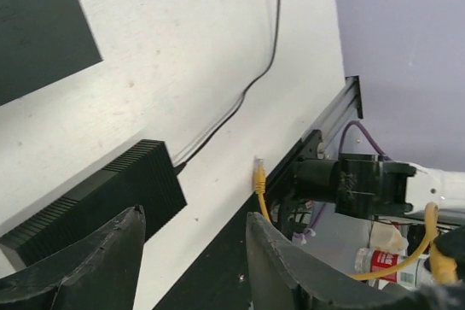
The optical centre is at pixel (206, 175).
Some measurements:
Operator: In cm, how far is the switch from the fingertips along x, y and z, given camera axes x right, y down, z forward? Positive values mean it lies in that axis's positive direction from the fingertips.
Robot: (-6.9, 0.1, 11.5)
